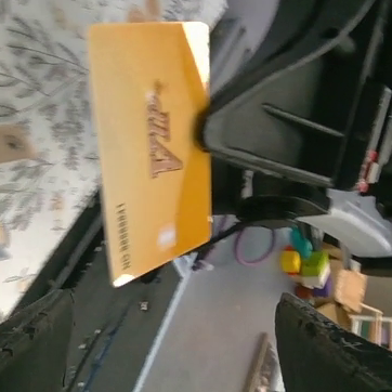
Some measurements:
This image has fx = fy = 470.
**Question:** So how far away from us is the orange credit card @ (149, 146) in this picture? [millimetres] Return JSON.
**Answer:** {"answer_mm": 158}

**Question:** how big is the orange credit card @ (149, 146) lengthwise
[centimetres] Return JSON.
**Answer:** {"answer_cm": 8.3}

